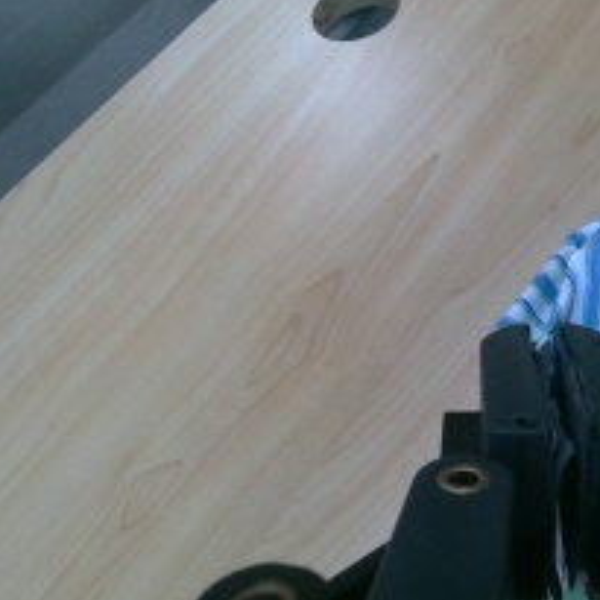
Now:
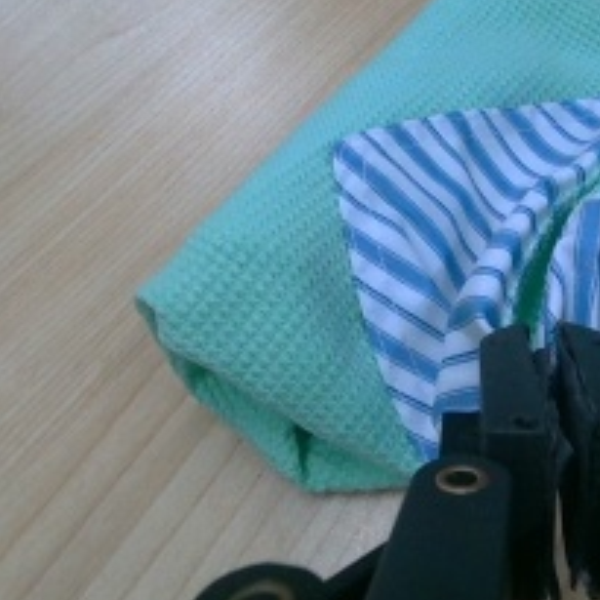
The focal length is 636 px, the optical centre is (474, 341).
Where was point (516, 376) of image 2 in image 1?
on the gripper
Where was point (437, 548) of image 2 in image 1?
on the gripper
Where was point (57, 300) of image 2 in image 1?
hidden
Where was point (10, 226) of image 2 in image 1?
hidden
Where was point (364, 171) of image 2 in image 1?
out of view
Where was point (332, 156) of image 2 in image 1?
out of view
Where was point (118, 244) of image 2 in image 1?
hidden
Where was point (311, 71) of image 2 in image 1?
out of view
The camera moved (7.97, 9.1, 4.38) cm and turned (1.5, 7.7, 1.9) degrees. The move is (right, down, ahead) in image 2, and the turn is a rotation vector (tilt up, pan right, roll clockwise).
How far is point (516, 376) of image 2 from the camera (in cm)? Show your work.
Match in image 1: it moves with the camera, so can't triangulate
Depth: about 9.0 cm
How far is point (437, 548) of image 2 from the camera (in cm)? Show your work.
Match in image 1: it moves with the camera, so can't triangulate
Depth: about 6.2 cm
